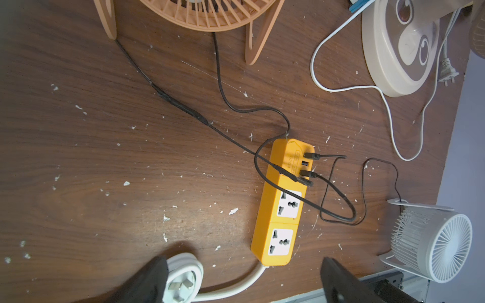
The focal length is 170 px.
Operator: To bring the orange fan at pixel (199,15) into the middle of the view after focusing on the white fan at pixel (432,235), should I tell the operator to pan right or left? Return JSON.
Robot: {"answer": "left"}
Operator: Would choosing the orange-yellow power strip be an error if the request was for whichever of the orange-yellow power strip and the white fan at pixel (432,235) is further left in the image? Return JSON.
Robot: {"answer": "no"}
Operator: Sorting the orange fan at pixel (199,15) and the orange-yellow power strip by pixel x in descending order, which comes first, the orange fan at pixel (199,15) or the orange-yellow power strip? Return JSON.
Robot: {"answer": "the orange-yellow power strip"}
